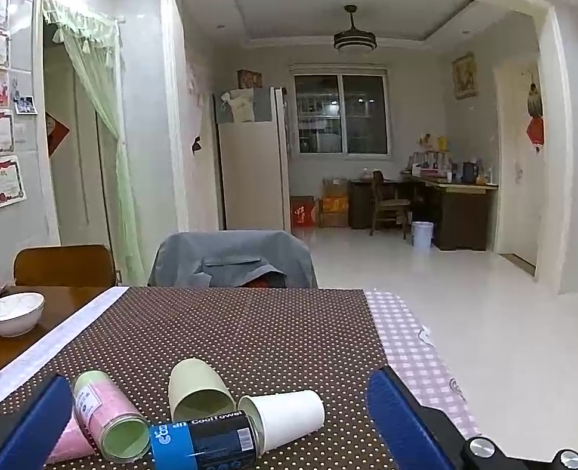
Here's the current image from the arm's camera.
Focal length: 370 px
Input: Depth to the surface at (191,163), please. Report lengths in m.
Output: 2.72 m
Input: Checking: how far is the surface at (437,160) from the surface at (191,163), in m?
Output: 3.65 m
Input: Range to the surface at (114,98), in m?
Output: 2.15 m
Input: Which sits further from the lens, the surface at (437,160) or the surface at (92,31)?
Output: the surface at (437,160)
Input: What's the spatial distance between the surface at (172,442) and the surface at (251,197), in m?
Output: 3.80 m
